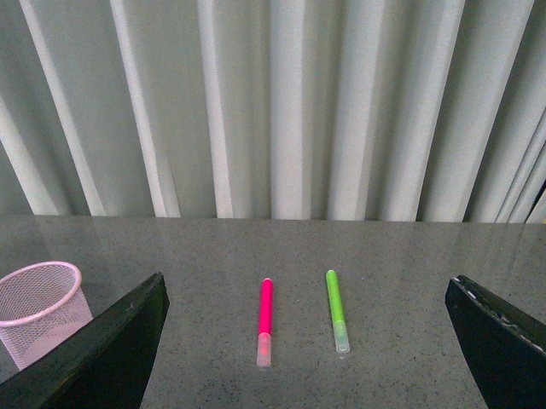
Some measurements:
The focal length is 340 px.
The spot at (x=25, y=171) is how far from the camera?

62.5 cm.

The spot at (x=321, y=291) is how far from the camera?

48.1 cm.

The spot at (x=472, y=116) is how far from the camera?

54.3 cm.

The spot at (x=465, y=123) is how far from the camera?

55.4 cm.

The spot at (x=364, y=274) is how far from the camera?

51.3 cm.

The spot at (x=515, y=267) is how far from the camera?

53.0 cm.

